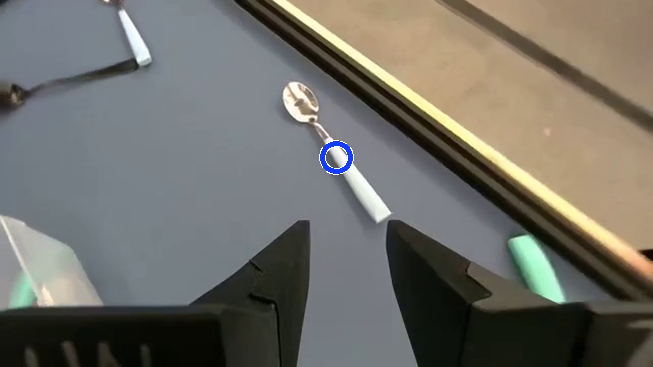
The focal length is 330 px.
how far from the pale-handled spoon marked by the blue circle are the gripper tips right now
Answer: The separation between the fingertips and the pale-handled spoon marked by the blue circle measures 18.9 cm.
